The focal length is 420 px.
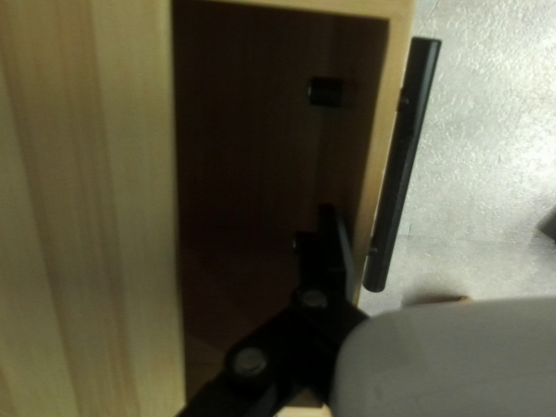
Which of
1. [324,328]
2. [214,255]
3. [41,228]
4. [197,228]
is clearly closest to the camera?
[324,328]

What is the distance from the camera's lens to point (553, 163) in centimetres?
27.2

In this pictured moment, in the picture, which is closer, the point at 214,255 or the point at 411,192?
the point at 214,255

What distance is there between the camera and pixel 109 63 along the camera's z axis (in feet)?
0.327

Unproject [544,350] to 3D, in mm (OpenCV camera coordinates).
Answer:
(46, 25, 69)

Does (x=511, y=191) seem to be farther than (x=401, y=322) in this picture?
Yes

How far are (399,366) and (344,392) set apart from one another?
0.010 metres

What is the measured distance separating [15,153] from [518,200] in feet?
0.971

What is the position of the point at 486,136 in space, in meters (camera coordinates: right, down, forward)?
(0.137, -0.048, 0.266)

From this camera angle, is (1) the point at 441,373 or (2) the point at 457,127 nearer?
(1) the point at 441,373

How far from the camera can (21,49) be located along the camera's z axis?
0.326 ft

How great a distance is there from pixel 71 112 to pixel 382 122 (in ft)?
0.280

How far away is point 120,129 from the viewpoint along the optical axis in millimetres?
107

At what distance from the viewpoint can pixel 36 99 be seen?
0.343 ft

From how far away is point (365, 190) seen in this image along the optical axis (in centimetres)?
13.8

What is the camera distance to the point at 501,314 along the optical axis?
0.077 meters

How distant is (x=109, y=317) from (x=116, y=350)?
0.015 m

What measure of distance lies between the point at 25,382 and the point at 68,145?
0.093 meters

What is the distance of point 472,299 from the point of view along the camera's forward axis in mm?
328

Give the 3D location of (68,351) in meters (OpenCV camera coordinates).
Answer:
(-0.069, 0.047, 0.143)

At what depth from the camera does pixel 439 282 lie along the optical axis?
321 millimetres

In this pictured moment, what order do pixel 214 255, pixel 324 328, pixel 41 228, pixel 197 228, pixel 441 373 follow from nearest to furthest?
pixel 441 373, pixel 324 328, pixel 41 228, pixel 214 255, pixel 197 228
